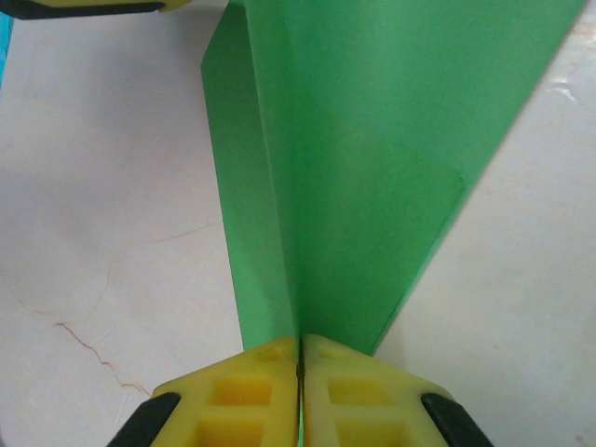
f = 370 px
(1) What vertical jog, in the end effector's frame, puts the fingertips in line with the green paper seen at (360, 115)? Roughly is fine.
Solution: up by 0.05 meters
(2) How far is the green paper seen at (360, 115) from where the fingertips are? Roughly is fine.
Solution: roughly 0.06 meters
